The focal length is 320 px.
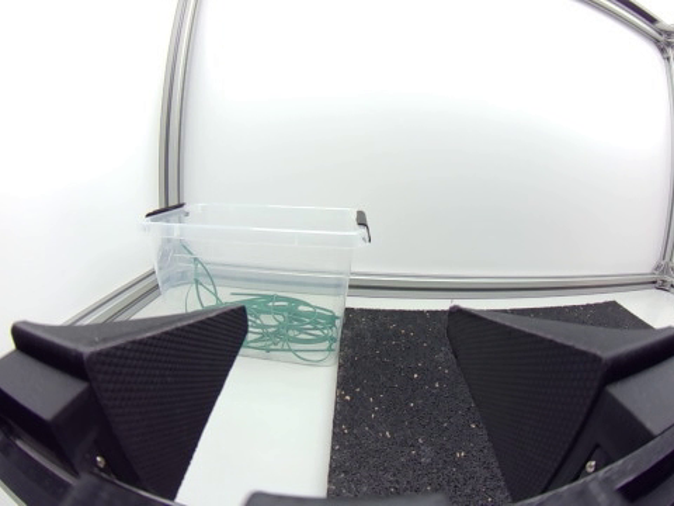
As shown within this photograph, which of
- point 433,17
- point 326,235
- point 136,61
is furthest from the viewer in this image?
point 433,17

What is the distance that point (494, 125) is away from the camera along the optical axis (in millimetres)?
555

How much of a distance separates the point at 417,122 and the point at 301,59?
0.264 meters

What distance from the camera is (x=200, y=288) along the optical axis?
362 millimetres

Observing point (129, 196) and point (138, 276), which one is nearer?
point (129, 196)

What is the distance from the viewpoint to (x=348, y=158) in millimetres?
592

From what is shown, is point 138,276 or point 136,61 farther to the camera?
point 138,276

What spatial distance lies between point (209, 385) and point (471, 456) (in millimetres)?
260

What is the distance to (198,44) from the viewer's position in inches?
21.16

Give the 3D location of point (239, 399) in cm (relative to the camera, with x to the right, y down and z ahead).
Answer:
(-10.7, 16.2, 31.2)

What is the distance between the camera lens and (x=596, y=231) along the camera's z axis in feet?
1.955

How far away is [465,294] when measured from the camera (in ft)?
1.976

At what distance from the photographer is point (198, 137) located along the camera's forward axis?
59.5cm

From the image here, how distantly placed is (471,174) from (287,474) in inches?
23.24

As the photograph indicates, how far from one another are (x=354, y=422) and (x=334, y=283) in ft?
0.485

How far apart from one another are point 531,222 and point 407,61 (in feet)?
1.416

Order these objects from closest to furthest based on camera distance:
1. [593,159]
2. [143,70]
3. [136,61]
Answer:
[136,61]
[143,70]
[593,159]

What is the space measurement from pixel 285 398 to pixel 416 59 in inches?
24.17

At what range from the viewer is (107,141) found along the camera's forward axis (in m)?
0.394

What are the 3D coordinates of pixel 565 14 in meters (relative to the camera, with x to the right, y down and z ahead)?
(0.554, -0.564, 0.453)

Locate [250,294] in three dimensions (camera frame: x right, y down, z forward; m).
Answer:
(-0.100, 0.049, 0.358)

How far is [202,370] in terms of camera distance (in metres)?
0.068

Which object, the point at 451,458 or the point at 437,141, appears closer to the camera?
the point at 451,458
